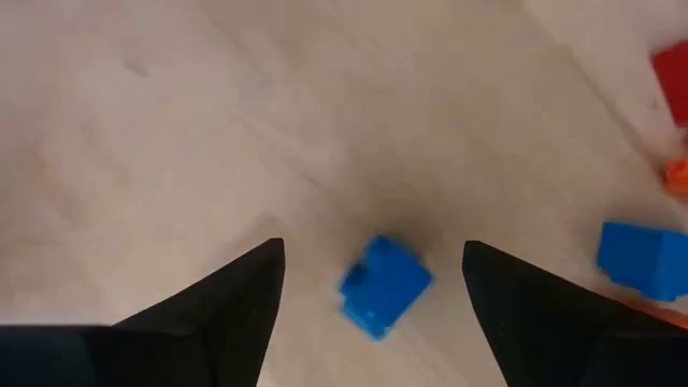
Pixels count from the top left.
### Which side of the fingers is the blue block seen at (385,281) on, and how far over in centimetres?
0.5 cm right

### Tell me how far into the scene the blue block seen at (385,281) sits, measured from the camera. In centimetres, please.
14.1 cm

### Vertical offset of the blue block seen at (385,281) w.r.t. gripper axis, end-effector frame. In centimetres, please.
2.5 cm down

